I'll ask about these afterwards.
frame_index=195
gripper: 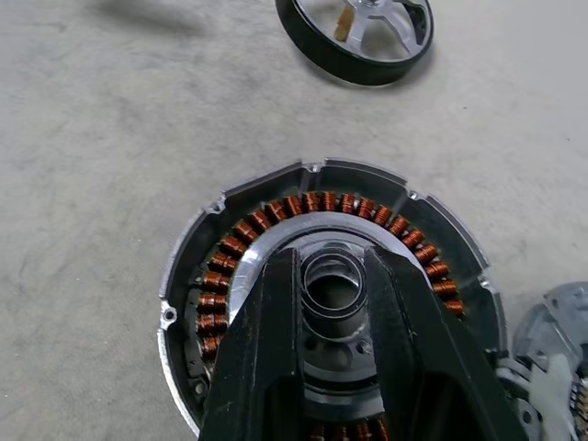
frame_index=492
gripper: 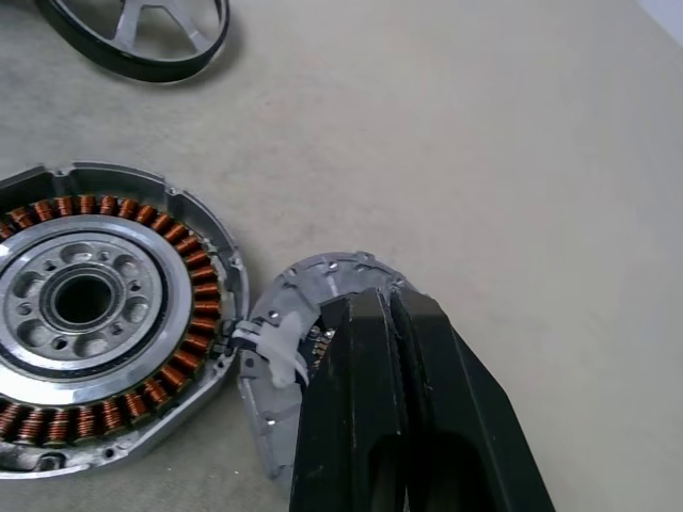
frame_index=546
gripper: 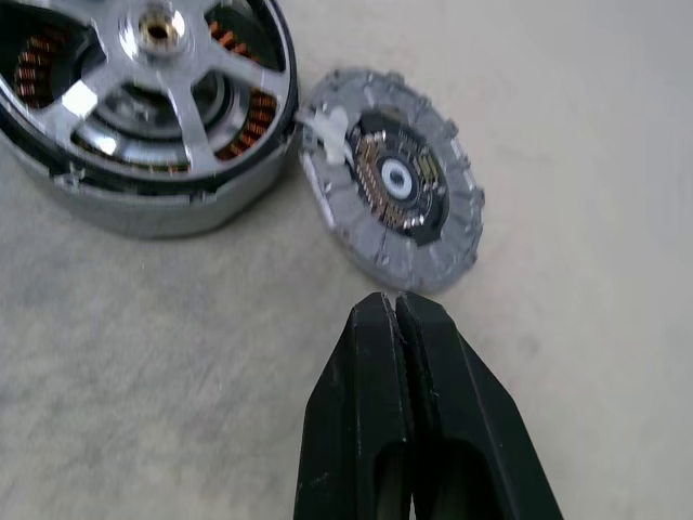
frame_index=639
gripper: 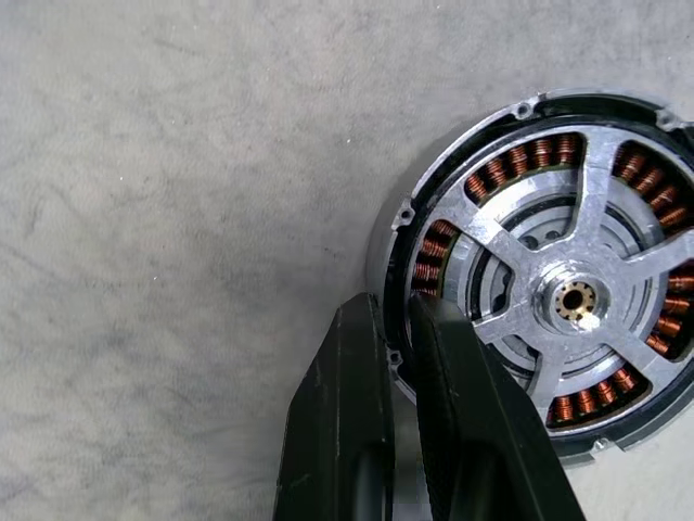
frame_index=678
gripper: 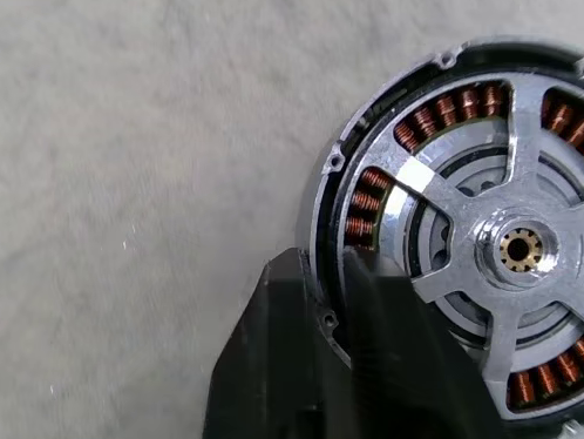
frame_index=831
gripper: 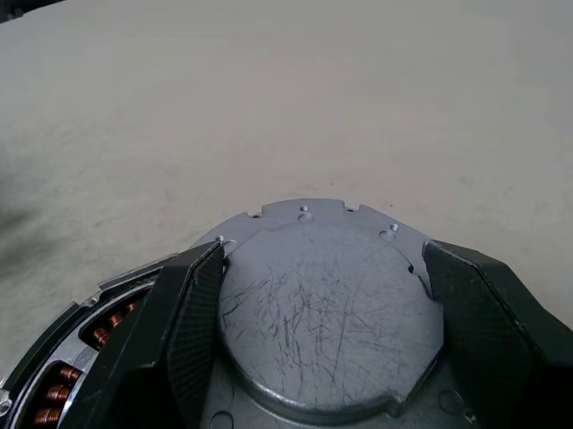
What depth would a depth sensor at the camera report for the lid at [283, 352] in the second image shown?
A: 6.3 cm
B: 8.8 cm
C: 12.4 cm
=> C
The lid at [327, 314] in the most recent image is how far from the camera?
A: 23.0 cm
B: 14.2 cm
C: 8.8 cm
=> C
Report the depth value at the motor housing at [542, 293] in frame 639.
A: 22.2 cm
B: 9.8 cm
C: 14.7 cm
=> B
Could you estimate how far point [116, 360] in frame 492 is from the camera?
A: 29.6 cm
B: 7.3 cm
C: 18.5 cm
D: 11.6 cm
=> D
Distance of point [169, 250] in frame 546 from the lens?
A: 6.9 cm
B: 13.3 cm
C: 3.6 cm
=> B
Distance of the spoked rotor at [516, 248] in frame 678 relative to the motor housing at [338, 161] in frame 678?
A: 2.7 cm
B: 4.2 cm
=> B
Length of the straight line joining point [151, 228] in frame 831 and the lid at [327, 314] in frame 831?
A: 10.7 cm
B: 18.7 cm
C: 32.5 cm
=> A
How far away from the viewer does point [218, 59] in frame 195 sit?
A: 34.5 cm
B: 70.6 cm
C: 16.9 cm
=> C
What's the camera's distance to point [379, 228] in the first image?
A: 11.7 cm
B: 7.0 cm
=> A
